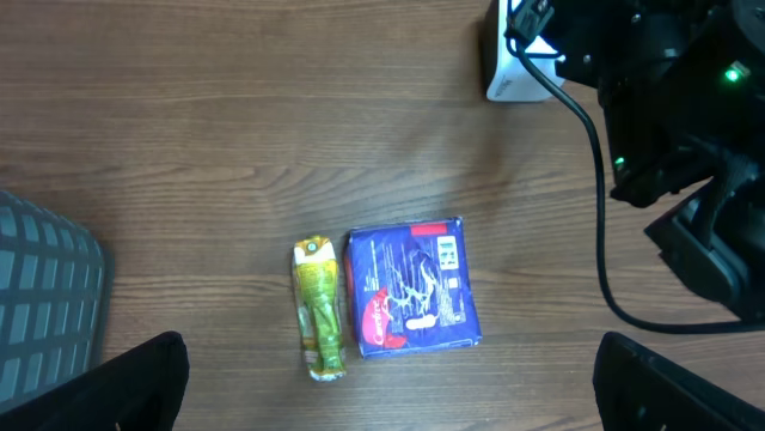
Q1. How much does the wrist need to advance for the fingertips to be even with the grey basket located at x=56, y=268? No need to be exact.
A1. Approx. 7 inches.

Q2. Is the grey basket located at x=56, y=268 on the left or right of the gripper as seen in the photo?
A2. The grey basket located at x=56, y=268? left.

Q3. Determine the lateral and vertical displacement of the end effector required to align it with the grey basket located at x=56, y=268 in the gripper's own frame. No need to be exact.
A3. Move 10 inches to the left and 4 inches down.

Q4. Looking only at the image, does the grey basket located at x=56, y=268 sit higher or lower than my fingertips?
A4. In the image, the grey basket located at x=56, y=268 appears higher than the fingertips.

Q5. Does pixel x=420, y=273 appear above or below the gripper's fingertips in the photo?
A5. Pixel x=420, y=273 appears above the gripper's fingertips in the photo.

